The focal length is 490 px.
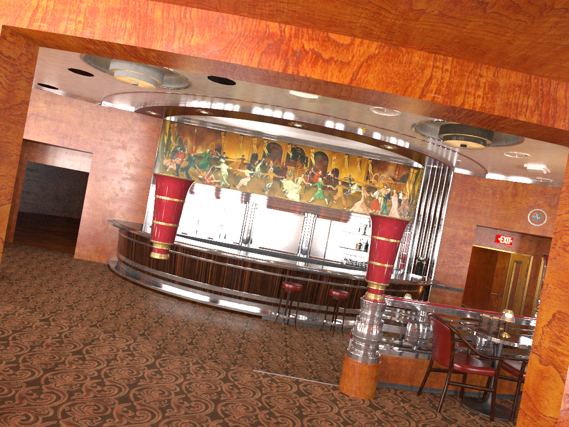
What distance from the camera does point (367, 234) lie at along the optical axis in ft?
38.1

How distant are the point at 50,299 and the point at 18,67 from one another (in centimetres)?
576

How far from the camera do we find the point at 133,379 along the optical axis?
3.82m

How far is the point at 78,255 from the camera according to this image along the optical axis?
1134 centimetres

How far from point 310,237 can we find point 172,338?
5760 millimetres

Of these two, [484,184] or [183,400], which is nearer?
[183,400]

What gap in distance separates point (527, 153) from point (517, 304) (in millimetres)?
5334

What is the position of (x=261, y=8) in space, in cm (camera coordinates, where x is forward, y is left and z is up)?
(194, 9, 83)

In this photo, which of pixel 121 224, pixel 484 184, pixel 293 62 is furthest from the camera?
pixel 484 184

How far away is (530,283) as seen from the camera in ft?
39.0

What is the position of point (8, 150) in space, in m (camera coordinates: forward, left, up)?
(2.31, 1.30, 0.33)

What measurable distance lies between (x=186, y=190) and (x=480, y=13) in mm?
3229

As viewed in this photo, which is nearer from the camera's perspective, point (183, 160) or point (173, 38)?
point (173, 38)

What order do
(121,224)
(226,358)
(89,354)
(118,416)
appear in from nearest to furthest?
(118,416) < (89,354) < (226,358) < (121,224)

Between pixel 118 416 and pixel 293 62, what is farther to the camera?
pixel 118 416

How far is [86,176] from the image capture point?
22712 mm

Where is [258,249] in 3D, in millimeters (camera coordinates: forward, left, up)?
(11408, 611, -684)

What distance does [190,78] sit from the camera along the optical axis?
7.32 meters

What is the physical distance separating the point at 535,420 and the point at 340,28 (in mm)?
1986

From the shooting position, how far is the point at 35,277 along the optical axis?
8.60 metres

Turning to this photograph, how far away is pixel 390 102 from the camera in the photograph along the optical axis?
2.21m

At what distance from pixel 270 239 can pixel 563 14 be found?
10447 millimetres

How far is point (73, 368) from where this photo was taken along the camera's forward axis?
3810mm
